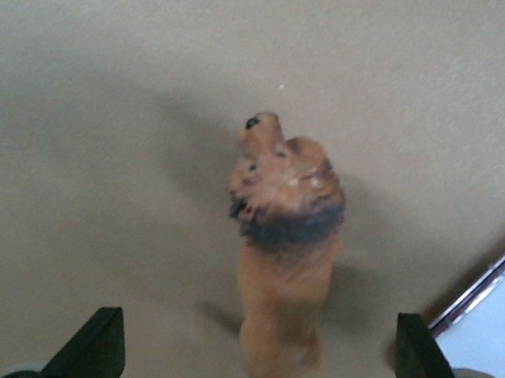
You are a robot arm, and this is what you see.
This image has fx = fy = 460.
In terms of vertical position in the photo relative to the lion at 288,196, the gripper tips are further down.
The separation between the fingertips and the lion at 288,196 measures 3.0 inches.
